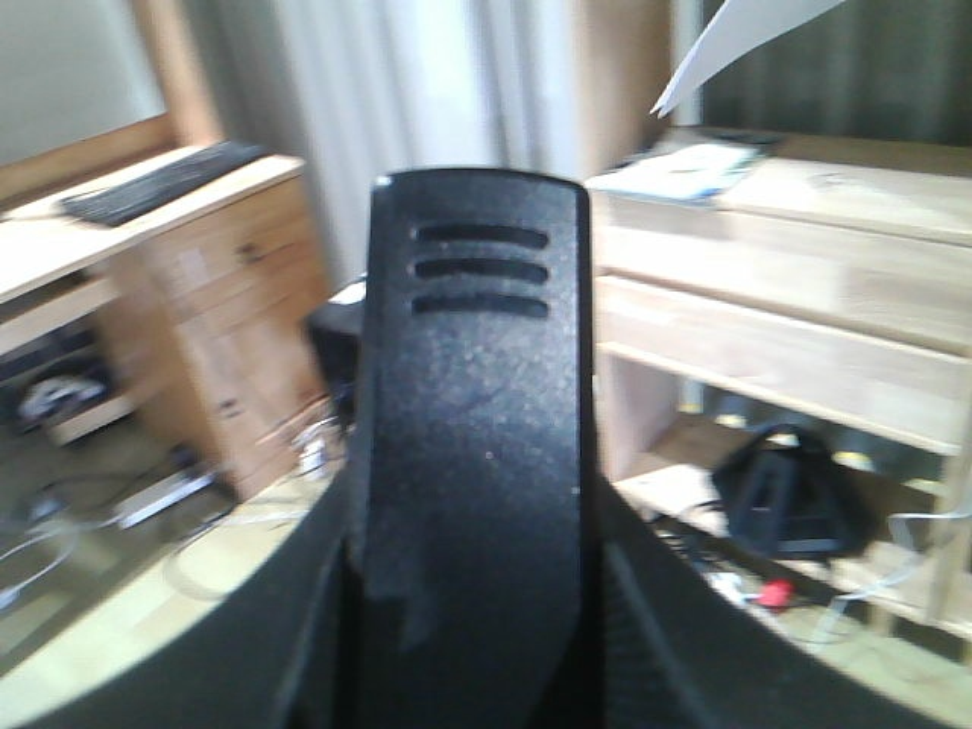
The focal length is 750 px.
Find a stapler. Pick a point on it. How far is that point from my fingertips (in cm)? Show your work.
Where the fingertips would meet: pixel (472, 521), depth ~ 12.0 cm
Stapler: pixel (474, 426), depth ~ 9.9 cm
Ahead = object depth - fingertip depth = 9.9 - 12.0 = -2.1 cm
Right of the fingertips ~ 0.0 cm
Down from the fingertips ~ -1.8 cm
Total distance = sqrt(ahead**2 + right**2 + down**2) = sqrt((-2.1)**2 + 0.0**2 + (-1.8)**2) = 2.8 cm
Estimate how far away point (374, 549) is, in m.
0.095
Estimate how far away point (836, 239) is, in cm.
98.1
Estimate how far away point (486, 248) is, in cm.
11.1
